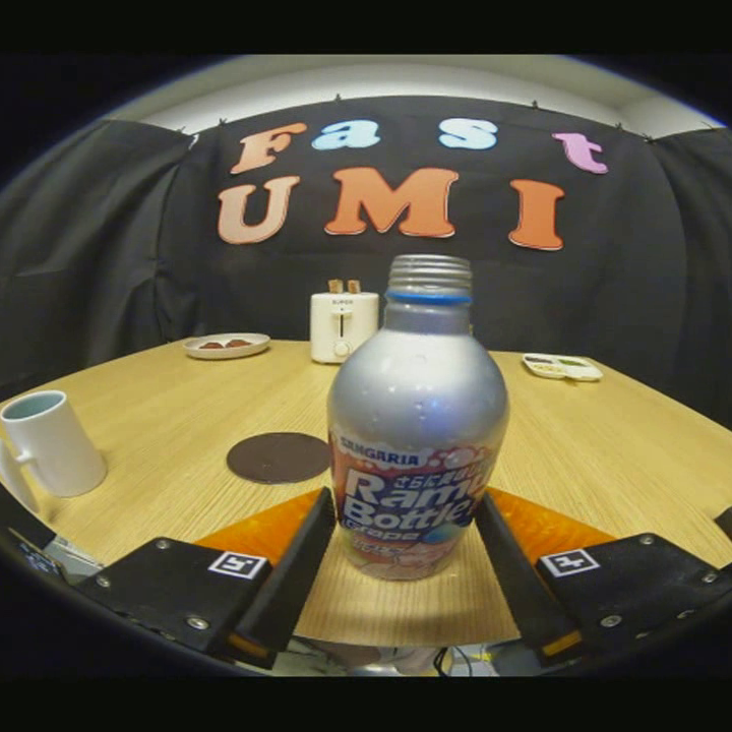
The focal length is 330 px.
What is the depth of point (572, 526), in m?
0.101
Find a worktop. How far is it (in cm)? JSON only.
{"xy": [630, 447], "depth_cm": 29.0}
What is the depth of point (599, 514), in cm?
18.7
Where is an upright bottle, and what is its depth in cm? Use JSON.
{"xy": [415, 427], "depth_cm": 9.9}
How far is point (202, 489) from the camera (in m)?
0.206
